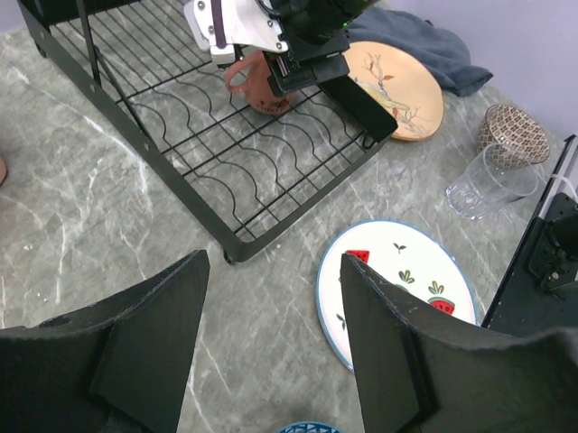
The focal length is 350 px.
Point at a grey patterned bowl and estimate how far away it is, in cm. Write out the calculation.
Pixel: (508, 126)
Endpoints: (483, 120), (543, 160)
Apparent size = √((543 - 483)² + (160 - 120)²) = 72 px
Physical size ≈ 11.4 cm
Distance from the camera = focal length × physical size / apparent size = 350 × 11.4 / 72 = 55.4 cm
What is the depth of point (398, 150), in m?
0.548
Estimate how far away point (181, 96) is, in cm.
48.2
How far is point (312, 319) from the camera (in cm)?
39.2
